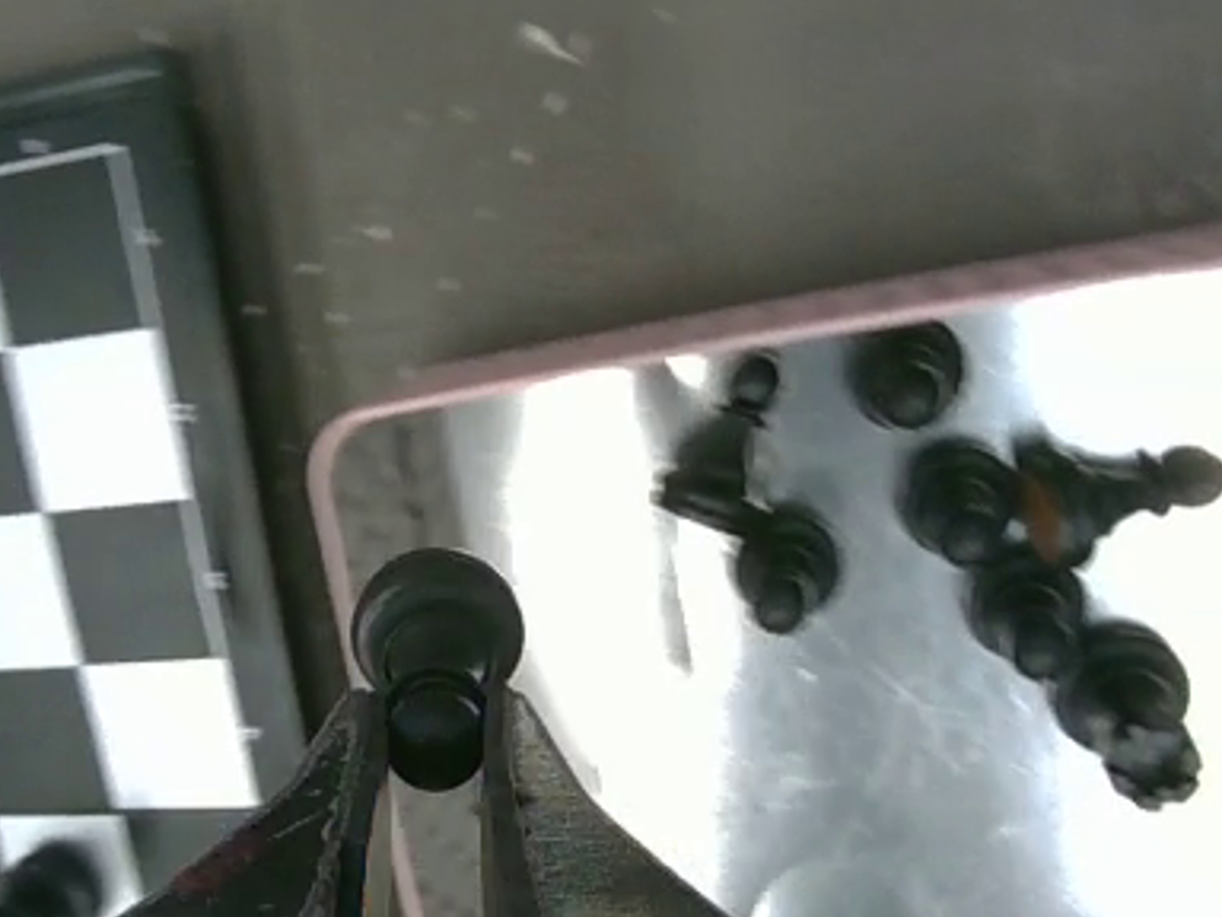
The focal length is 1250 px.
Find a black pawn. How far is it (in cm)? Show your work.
Position in the image: (902, 367)
Opposite edges: (850, 390), (962, 368)
Size in the image = √((962 - 850)² + (390 - 368)²) = 114 px
Physical size ≈ 2.1 cm
Depth = focal length × physical size / size in the image = 1250 × 2.1 / 114 = 23.0 cm
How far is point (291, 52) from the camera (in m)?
0.25
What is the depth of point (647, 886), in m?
0.09
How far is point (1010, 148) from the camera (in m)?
0.22
